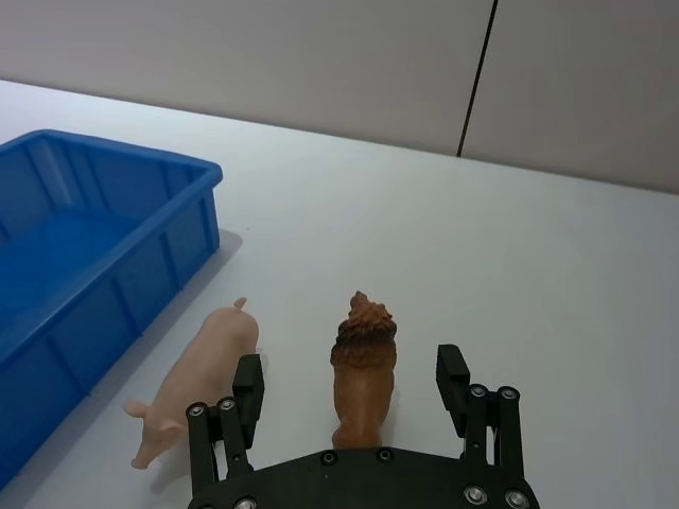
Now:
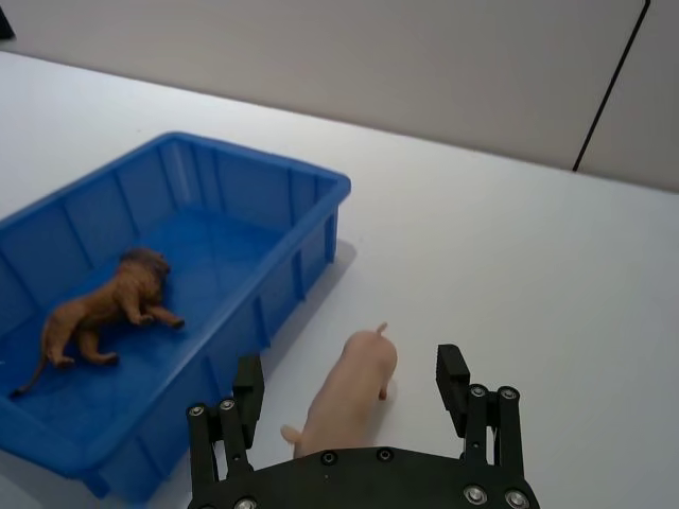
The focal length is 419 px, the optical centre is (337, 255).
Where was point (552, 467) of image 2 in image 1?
[409, 417]
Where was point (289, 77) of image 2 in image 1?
[183, 77]
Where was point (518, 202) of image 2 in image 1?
[403, 185]
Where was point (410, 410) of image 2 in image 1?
[280, 382]
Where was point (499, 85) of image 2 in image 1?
[381, 78]
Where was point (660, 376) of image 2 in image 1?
[512, 329]
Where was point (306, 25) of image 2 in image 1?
[193, 25]
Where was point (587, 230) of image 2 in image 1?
[463, 207]
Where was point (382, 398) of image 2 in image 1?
hidden
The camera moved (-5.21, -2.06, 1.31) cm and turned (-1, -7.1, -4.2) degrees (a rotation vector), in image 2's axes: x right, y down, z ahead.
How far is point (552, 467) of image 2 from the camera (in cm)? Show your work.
Same point in image 1: (409, 417)
Lens distortion: small
With the camera's turn undone = (409, 417) rotated by (1, 7.1, 4.2) degrees = (451, 420)
Disparity in x = 451 - 552 = -101 px
Pixels from centre = 451 - 337 = 114 px
Depth = (focal length × move right - pixels from centre × move ahead) / disparity = (419 × (-5.21) - 114 × 1.31) / (-101) = (-2182.99 - 149.34) / (-101) = -2332.33 / (-101) = 23.1 cm
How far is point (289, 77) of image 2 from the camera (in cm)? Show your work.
Same point in image 1: (183, 77)
Lens distortion: small
With the camera's turn undone = (183, 77) rotated by (1, 7.1, 4.2) degrees = (252, 66)
Disparity in x = 252 - 289 = -37 px
Pixels from centre = 252 - 337 = -85 px
Depth = (focal length × move right - pixels from centre × move ahead) / disparity = (419 × (-5.21) - (-85) × 1.31) / (-37) = (-2182.99 - (-111.35)) / (-37) = -2071.64 / (-37) = 56.0 cm
